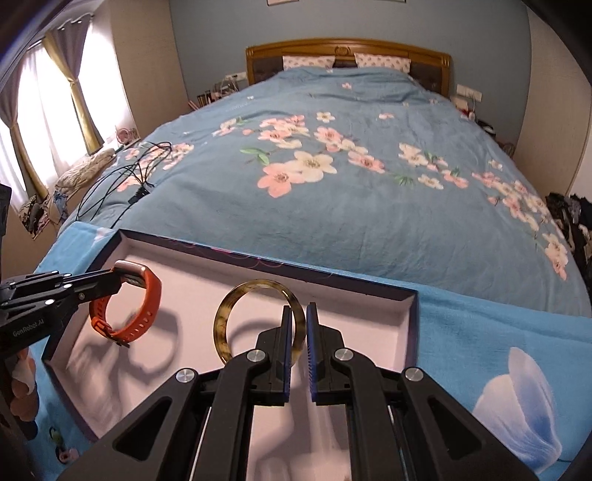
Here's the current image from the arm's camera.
<question>need distance the surface at [293, 164] to the surface at [296, 385]
Measure in centimetres. Roughly is fine. Number only.</question>
<answer>37</answer>
<question>need distance the surface at [410, 325] to the surface at [482, 236]
Measure in centimetres. Roughly is fine. Number only.</question>
<answer>31</answer>
<question>need distance the surface at [430, 255] to the surface at [420, 119]
Measure in centimetres. Roughly is fine. Number only.</question>
<answer>79</answer>
<question>From this vantage point, how far off is the surface at [430, 255]? Measure in centimetres. Roughly is fine. Number only.</question>
<answer>28</answer>
